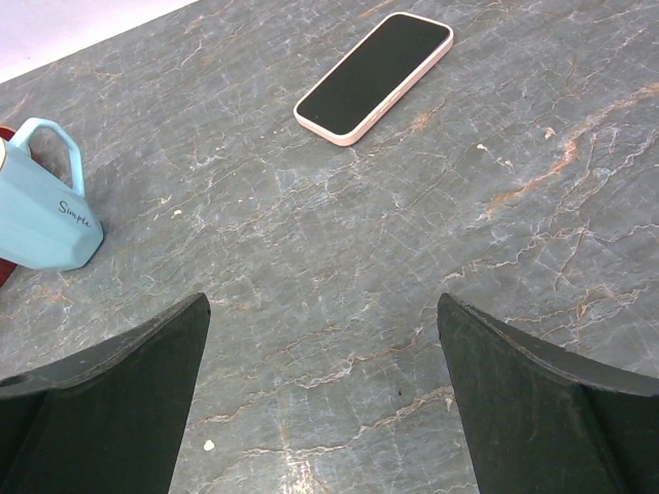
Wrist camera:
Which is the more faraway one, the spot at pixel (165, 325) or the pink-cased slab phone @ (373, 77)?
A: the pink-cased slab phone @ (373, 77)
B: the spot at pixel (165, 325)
A
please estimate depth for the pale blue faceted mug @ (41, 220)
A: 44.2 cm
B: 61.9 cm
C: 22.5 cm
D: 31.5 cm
D
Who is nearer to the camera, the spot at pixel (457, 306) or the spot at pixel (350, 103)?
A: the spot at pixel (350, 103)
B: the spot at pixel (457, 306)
B
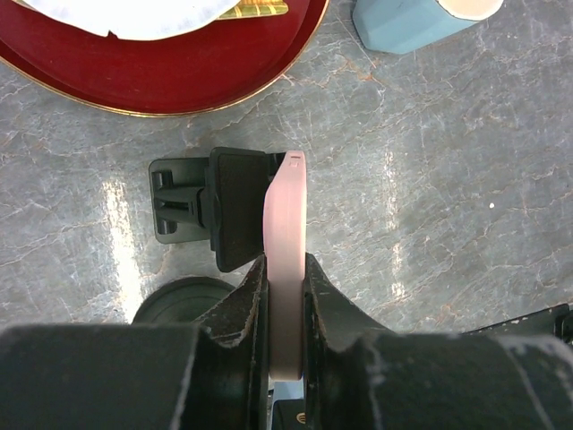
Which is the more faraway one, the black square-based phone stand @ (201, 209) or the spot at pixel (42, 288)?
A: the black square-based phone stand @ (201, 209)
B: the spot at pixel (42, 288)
B
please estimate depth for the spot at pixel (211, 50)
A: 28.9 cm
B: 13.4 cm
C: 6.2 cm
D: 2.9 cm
A
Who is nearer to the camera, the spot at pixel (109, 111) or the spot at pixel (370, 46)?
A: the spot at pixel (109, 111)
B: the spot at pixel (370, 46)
A
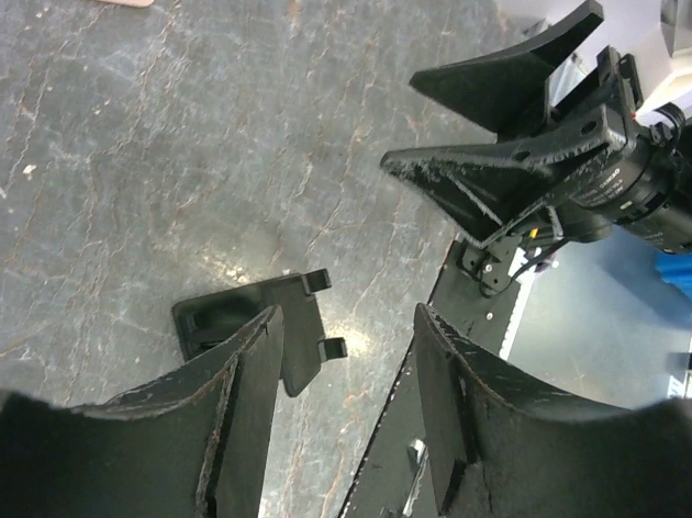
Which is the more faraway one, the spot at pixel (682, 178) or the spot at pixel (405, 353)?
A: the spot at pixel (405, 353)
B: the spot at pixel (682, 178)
A
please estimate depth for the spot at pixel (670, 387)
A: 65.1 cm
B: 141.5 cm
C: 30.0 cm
A
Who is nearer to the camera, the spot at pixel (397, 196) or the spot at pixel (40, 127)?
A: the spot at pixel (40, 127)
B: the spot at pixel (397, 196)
A
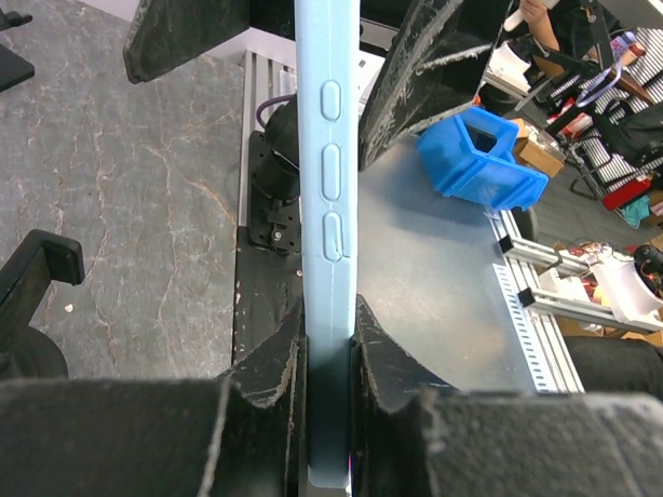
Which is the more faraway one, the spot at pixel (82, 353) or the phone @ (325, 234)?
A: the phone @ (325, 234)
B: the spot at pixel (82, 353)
B
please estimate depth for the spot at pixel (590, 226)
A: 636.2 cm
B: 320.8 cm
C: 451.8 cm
B
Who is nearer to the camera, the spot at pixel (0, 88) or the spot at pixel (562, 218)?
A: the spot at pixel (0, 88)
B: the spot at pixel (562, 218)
A
